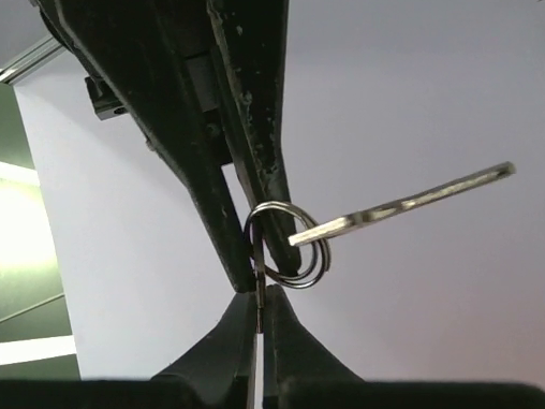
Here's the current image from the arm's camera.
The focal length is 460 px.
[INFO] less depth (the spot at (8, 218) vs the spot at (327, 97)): spot at (327, 97)
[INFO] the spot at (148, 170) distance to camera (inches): 32.5
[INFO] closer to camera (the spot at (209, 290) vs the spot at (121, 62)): spot at (121, 62)
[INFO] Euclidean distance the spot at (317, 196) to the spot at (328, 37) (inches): 9.9
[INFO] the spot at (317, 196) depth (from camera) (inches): 27.8
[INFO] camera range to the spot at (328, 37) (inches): 28.9
